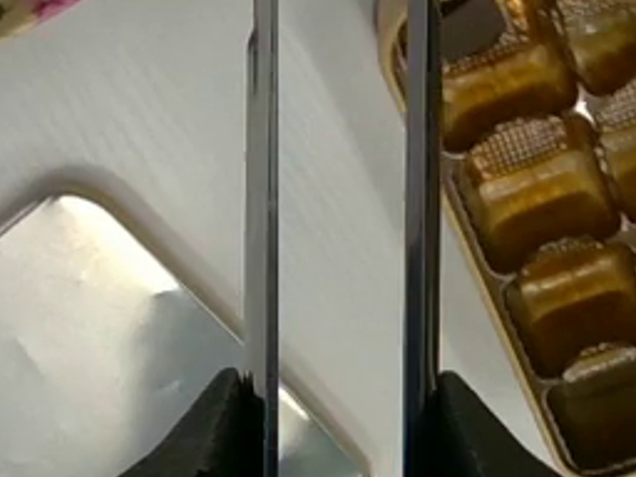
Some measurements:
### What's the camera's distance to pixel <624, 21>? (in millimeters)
292

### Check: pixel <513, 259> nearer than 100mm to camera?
no

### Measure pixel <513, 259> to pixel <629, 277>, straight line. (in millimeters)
46

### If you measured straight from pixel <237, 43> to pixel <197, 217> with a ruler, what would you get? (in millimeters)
64

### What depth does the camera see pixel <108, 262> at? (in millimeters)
357

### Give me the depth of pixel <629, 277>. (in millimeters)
316

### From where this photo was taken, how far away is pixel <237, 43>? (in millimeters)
321

